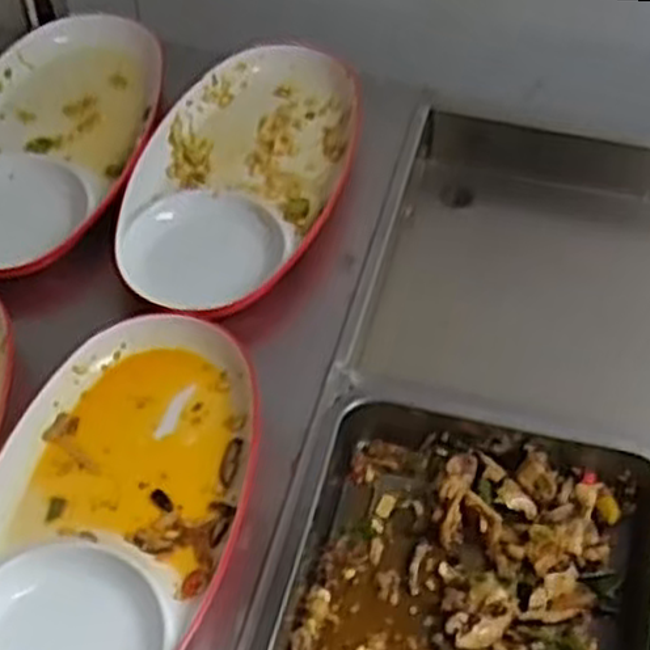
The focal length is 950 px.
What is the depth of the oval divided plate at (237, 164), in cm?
87.8
